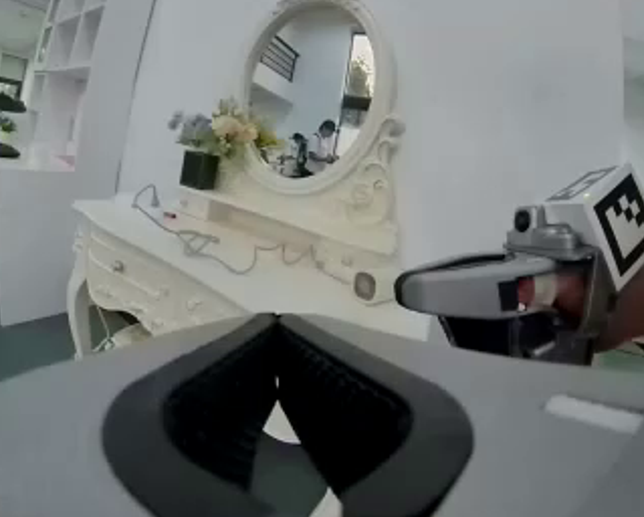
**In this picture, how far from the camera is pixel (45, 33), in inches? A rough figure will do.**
About 47 in.

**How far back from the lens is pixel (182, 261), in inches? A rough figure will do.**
It's roughly 25 in from the lens.

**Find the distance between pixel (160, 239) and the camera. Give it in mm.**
Around 715 mm.

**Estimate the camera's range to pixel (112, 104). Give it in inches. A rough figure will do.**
Roughly 46 in.

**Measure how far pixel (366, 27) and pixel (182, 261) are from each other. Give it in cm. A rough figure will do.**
Looks like 83 cm.

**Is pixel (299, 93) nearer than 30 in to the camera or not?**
No

